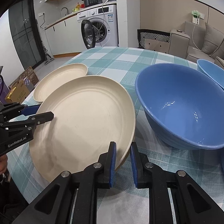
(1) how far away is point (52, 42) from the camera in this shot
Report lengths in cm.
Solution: 171.9 centimeters
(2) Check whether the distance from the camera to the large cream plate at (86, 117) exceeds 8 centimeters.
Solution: Yes
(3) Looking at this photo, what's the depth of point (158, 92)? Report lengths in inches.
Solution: 6.9 inches
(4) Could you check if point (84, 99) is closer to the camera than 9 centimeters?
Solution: No
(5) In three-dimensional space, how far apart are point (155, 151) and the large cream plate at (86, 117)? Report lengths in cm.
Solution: 12.8 centimeters
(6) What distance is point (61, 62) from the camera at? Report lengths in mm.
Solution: 1758 millimeters
